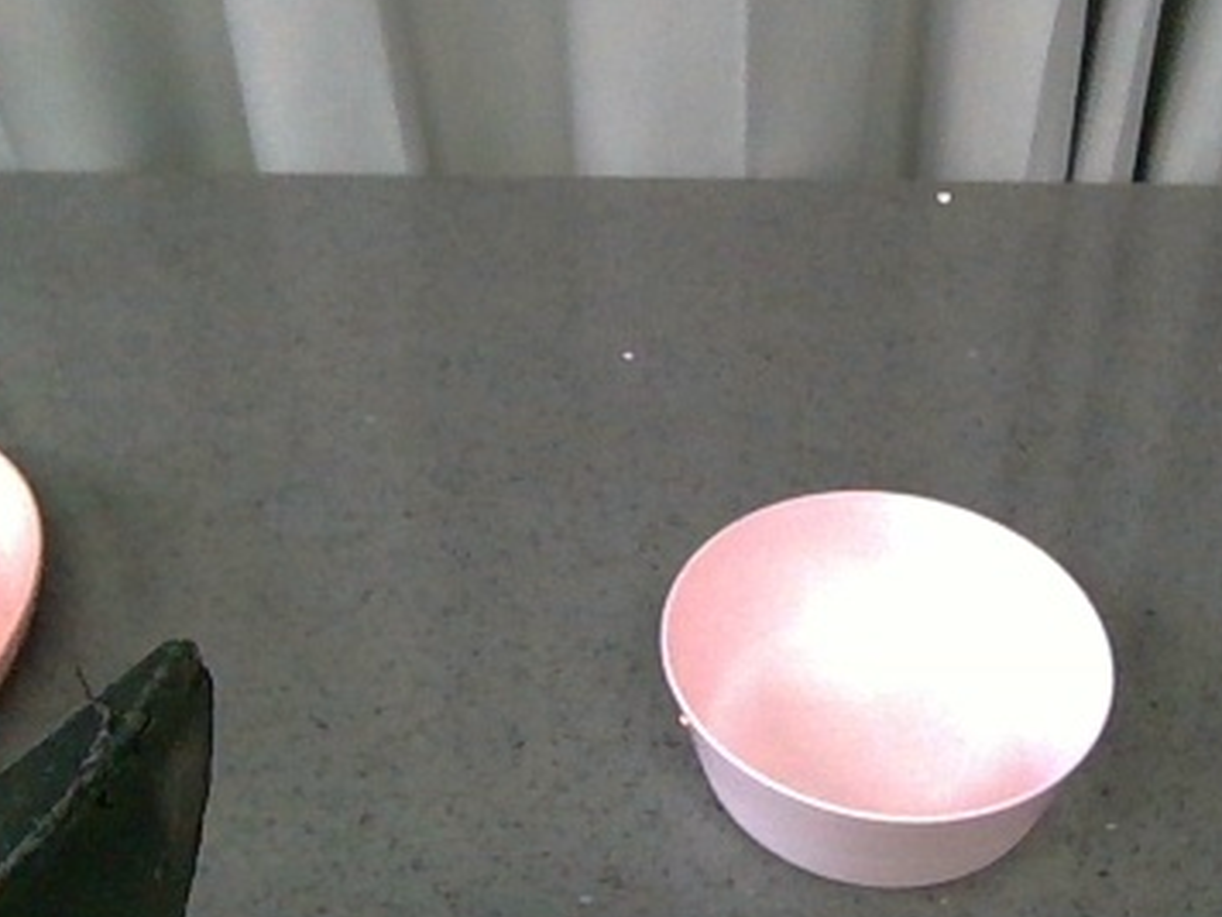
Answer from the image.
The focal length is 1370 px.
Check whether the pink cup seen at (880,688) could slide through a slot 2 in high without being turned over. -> Yep.
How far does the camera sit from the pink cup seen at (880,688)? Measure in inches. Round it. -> 17 in.
